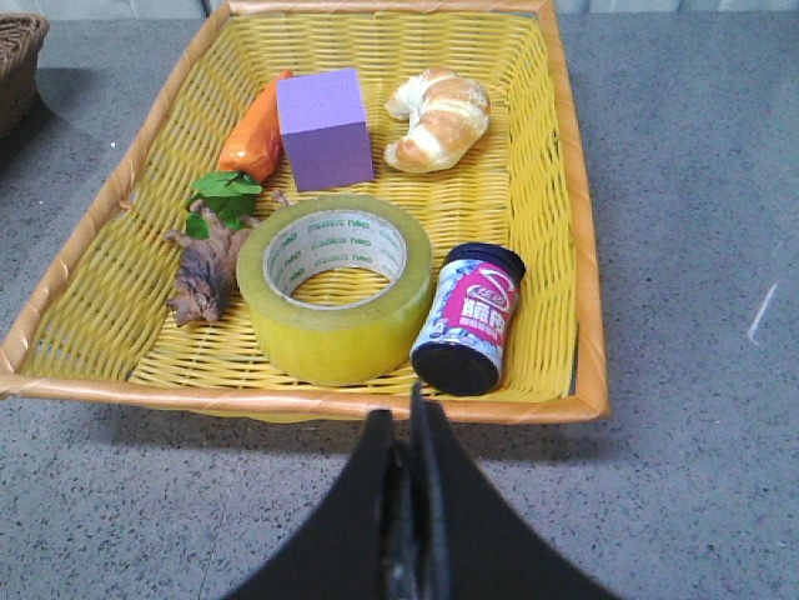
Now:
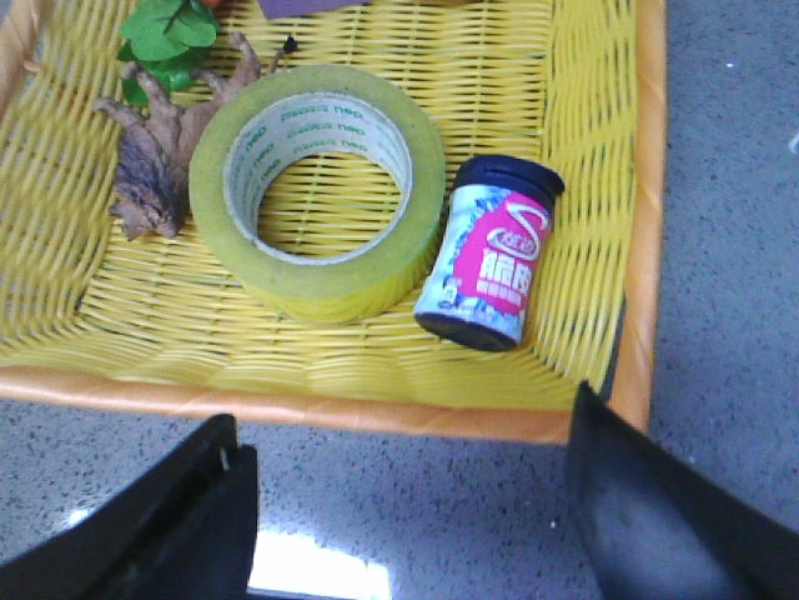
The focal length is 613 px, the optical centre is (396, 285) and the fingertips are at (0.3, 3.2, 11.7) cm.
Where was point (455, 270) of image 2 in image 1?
[442, 314]
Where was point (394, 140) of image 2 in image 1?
[393, 237]
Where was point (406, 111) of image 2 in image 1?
[401, 218]
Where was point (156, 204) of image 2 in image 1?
[206, 291]
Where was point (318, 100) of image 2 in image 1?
[337, 215]
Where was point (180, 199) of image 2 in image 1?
[224, 291]
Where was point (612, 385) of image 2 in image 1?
[575, 385]
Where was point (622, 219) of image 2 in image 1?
[569, 276]
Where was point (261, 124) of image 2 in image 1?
[293, 231]
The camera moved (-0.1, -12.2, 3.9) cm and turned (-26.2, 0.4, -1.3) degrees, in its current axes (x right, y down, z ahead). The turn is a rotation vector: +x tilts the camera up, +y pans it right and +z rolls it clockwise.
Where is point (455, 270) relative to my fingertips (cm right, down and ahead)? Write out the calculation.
Same point in image 1: (442, 314)
Lens distortion: small
Without the rotation = (442, 314) rotated by (26.2, -0.4, 1.3) degrees = (444, 20)
Disparity in y = 20 - 270 = -250 px
Pixels from centre = 20 - 285 = -265 px
Depth = (focal length * move down - pixels from centre * move ahead) / disparity = (613 * (-12.2) - (-265) * 3.9) / (-250) = (-7478.6 - (-1033.5)) / (-250) = -6445.1 / (-250) = 25.8 cm
Right of the camera = (x - centre x) * depth / focal length = (455 - 396) * 25.8 / 613 = 2.5 cm
Down from the camera = (y - centre y) * depth / focal length = (270 - 285) * 25.8 / 613 = -0.6 cm
Offset = (right, down, depth) - fingertips = (2.5, -0.6, 25.8) - (0.3, 3.2, 11.7) = (2.2, -3.8, 14.1) cm
Between the fingers? no
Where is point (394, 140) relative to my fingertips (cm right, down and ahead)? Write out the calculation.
Same point in image 1: (393, 237)
Lens distortion: small
Without the rotation = (393, 237) rotated by (26.2, -0.4, 1.3) degrees = (393, -79)
Disparity in y = -79 - 140 = -219 px
Pixels from centre = -79 - 285 = -364 px
Depth = (focal length * move down - pixels from centre * move ahead) / disparity = (613 * (-12.2) - (-364) * 3.9) / (-219) = (-7478.6 - (-1419.6)) / (-219) = -6059 / (-219) = 27.7 cm
Right of the camera = (x - centre x) * depth / focal length = (394 - 396) * 27.7 / 613 = -0.1 cm
Down from the camera = (y - centre y) * depth / focal length = (140 - 285) * 27.7 / 613 = -6.6 cm
Offset = (right, down, depth) - fingertips = (-0.1, -6.6, 27.7) - (0.3, 3.2, 11.7) = (-0.4, -9.8, 16.0) cm
Between the fingers? no
